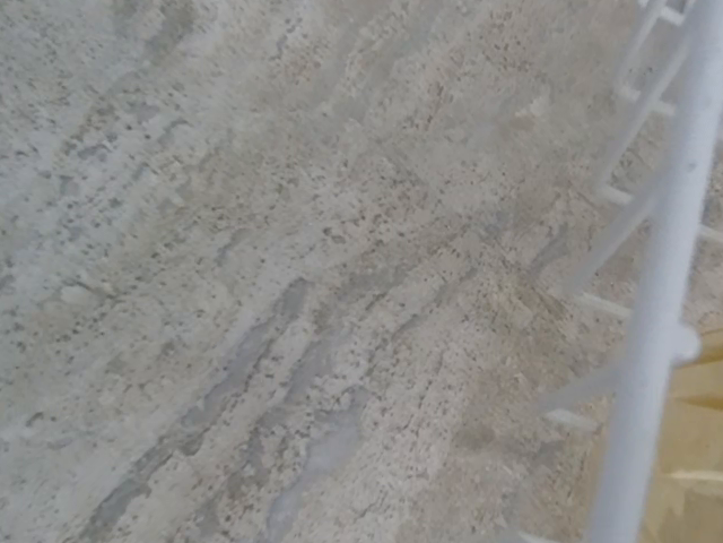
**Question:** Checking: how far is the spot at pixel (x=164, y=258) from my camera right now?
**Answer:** About 18.0 cm

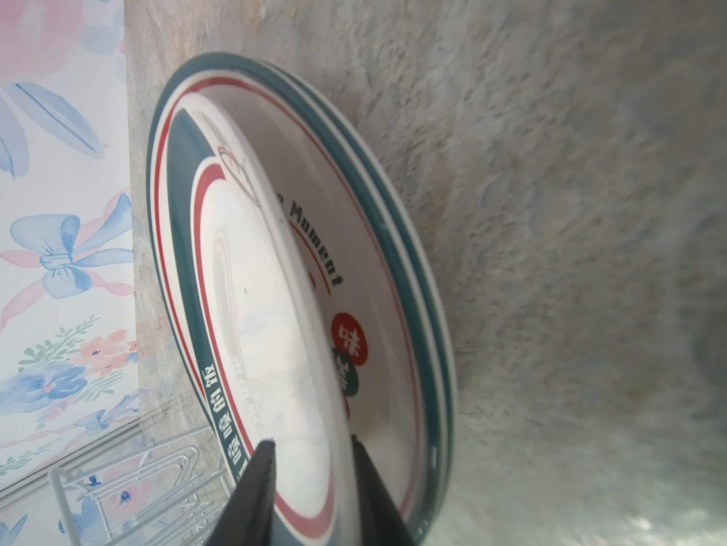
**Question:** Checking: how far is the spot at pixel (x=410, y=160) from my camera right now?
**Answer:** About 9.8 cm

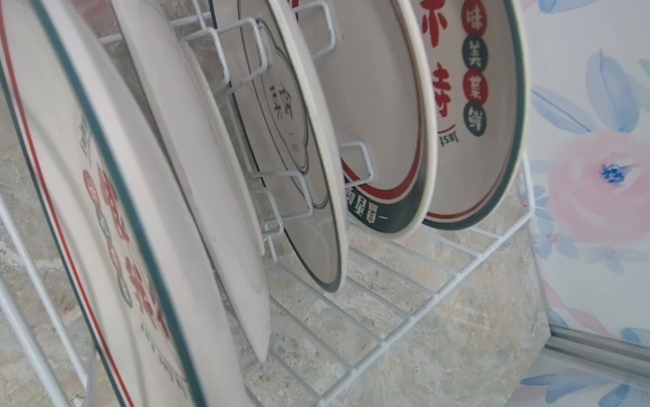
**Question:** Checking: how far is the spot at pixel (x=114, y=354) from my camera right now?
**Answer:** About 16.0 cm

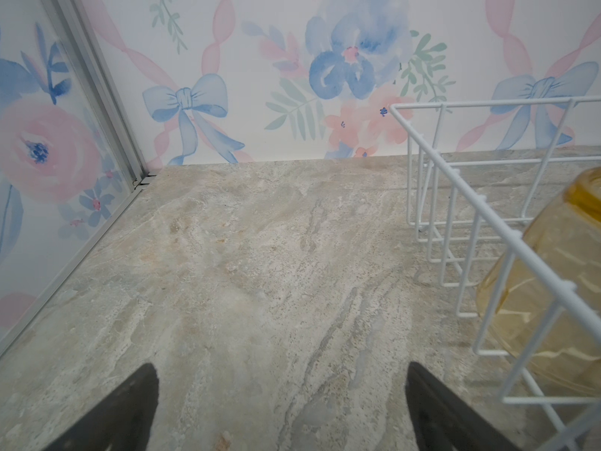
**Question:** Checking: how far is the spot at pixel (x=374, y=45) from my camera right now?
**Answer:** About 38.7 cm

